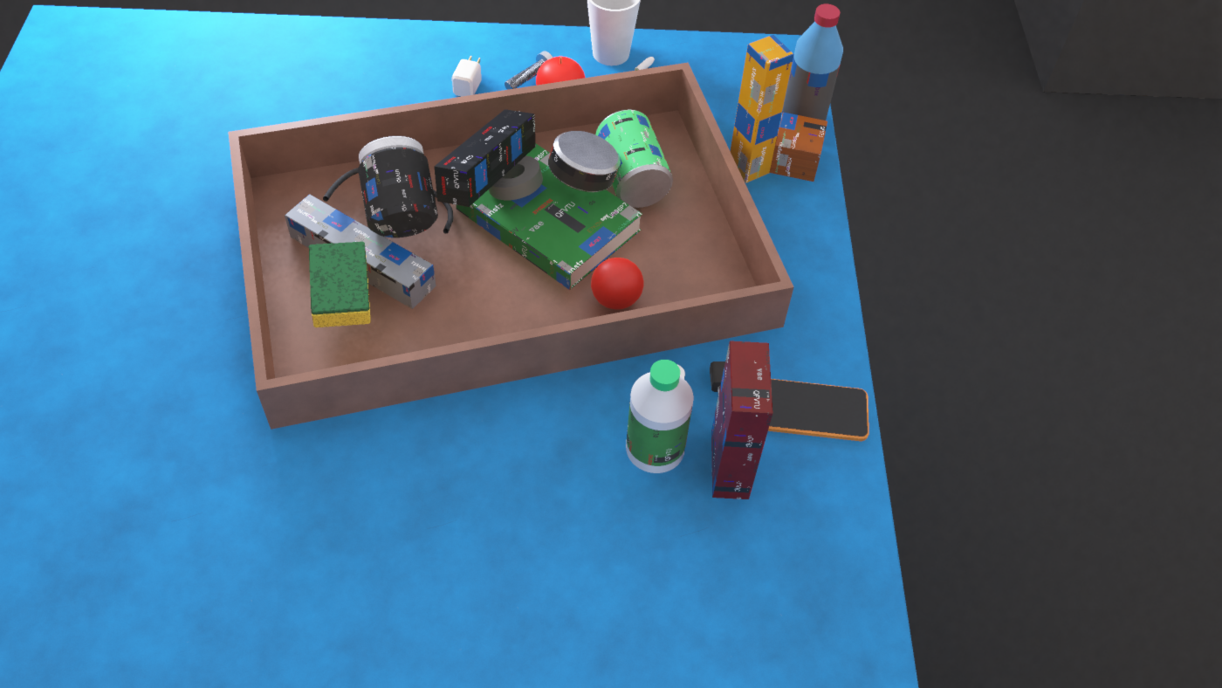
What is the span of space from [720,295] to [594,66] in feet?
1.651

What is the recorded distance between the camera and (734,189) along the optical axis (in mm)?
1410

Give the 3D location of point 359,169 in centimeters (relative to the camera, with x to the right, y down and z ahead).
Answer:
(-29.8, -20.6, 135.6)

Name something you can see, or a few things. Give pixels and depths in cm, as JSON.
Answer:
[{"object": "box", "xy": [760, 106], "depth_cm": 140.0}]

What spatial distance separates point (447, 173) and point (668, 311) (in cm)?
29.7

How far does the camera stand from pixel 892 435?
2.001 metres

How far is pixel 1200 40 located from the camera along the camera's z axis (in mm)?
2438

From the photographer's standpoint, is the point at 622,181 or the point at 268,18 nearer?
the point at 622,181

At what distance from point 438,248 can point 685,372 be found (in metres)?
0.348

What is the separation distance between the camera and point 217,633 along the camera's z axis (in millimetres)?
1114

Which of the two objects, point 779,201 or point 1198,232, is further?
point 1198,232

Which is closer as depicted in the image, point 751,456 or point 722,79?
point 751,456

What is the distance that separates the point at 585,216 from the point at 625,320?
0.665 feet

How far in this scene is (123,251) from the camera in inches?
55.00

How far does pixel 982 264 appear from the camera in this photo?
2.247 m

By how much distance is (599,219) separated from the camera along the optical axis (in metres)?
1.414

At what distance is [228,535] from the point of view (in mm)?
1176

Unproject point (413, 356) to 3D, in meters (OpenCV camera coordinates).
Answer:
(-0.212, 0.014, 1.228)
